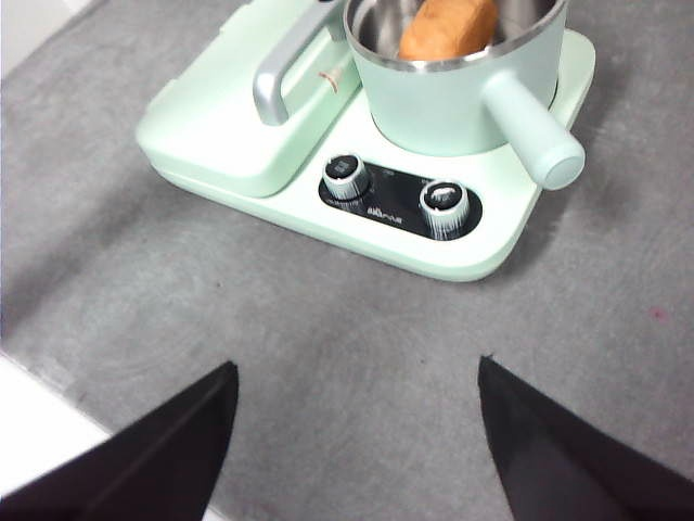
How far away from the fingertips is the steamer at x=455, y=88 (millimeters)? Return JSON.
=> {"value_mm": 249}
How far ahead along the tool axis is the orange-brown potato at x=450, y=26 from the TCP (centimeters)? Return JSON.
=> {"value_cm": 26.5}
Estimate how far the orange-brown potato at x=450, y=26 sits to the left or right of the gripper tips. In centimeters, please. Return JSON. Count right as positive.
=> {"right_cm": 6.4}
